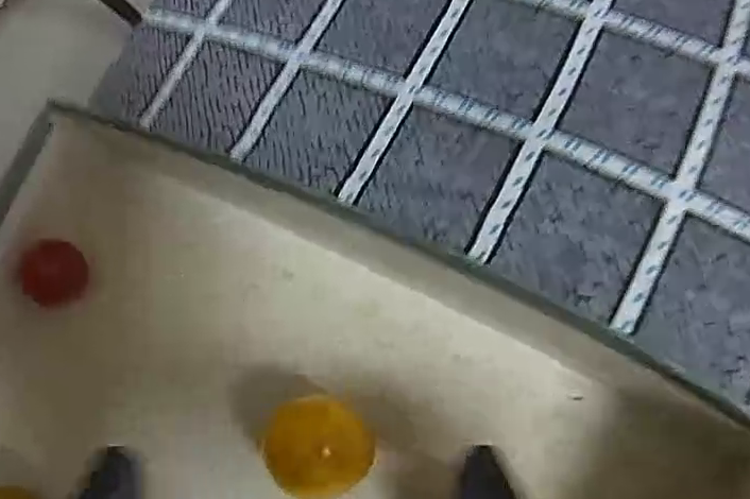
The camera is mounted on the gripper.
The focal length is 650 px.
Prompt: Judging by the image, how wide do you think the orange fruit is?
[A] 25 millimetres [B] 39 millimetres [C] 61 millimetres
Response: [A] 25 millimetres

